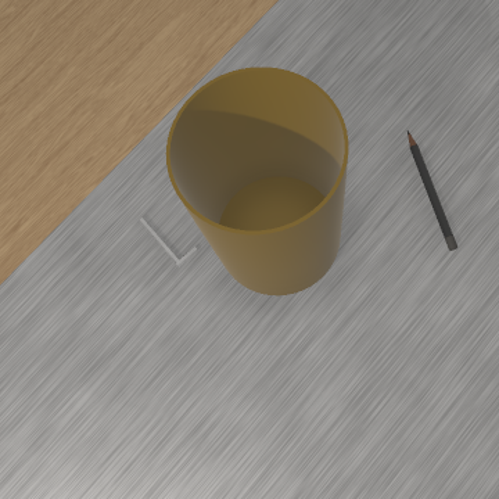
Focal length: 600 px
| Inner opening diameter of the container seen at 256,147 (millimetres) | 120 |
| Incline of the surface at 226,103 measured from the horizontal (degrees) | 90 |
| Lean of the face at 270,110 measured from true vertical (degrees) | 0 |
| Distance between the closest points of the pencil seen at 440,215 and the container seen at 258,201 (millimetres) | 92 |
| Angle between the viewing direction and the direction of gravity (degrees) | 18 |
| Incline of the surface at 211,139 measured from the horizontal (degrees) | 90 |
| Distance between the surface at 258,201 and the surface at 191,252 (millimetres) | 84 |
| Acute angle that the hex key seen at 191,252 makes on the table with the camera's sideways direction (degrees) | 49 |
